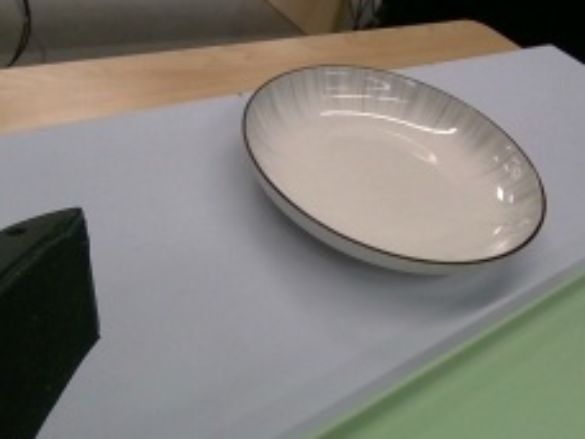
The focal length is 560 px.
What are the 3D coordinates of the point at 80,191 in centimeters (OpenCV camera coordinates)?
(-10.9, -1.5, 29.0)

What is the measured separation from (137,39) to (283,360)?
5.779ft

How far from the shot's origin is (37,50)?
5.434 feet

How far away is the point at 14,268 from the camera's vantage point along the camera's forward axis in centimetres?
7.2

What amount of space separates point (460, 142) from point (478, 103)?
0.109 m

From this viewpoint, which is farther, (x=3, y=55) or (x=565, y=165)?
(x=3, y=55)

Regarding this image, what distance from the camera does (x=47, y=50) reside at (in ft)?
5.468

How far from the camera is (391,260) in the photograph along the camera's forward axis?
0.853 ft

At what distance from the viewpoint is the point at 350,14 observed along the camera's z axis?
6.433ft

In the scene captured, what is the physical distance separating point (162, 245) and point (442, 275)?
14.7cm

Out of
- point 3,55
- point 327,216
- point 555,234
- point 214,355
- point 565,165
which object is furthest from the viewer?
point 3,55

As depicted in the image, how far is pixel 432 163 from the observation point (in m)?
0.371

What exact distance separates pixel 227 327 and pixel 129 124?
155 mm

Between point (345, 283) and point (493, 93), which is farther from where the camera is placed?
point (493, 93)

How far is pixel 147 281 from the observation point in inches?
10.17

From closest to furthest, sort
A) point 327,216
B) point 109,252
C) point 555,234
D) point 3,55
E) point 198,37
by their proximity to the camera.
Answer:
point 109,252, point 327,216, point 555,234, point 3,55, point 198,37

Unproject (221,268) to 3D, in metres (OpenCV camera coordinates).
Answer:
(-0.034, 0.024, 0.272)

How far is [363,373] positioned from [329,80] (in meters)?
0.206

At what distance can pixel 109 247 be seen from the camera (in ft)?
0.878

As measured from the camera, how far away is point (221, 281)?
10.51 inches

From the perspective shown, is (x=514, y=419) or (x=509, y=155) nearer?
(x=514, y=419)

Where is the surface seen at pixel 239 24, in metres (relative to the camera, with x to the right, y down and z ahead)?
(-0.189, -0.708, 2.025)

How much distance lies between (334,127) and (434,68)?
6.72 inches
